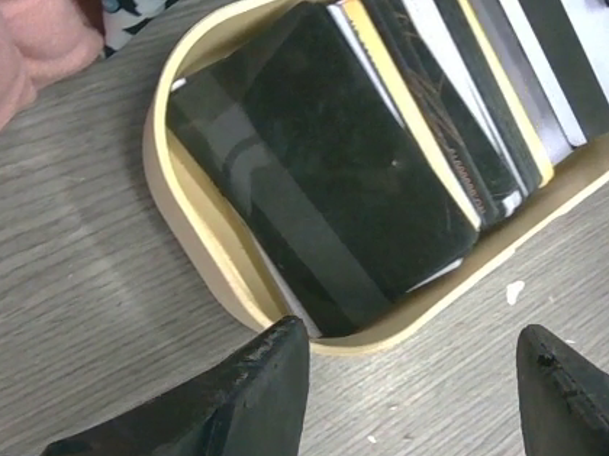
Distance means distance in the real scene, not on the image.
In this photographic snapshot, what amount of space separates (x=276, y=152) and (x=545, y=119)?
0.11 meters

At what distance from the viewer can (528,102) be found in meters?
0.23

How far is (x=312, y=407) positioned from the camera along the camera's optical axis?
213 millimetres

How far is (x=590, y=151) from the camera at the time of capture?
9.28 inches

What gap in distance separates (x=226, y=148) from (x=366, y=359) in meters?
0.09

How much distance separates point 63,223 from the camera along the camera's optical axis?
0.19 meters

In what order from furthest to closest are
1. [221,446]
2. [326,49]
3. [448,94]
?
[448,94] > [326,49] > [221,446]

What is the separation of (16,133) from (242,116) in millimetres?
62

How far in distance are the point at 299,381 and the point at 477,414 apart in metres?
0.12

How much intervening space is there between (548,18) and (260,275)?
12.8 cm

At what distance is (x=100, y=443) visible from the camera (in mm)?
79

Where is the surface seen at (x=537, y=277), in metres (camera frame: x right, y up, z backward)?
(0.097, -0.020, -0.250)

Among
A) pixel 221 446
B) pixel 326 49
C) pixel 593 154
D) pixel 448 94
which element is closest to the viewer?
pixel 221 446

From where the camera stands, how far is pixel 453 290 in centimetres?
18.5

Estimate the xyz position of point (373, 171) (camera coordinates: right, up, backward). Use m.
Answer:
(0.021, 0.017, -0.187)

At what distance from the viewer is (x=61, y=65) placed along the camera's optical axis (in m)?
0.15

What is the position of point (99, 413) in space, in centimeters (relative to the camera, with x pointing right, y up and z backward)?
(-5.8, -5.4, -19.2)

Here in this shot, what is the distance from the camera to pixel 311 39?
0.594ft

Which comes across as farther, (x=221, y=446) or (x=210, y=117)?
(x=210, y=117)

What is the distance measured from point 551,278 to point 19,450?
0.20 metres

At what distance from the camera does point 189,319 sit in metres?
0.20

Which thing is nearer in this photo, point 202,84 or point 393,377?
point 202,84
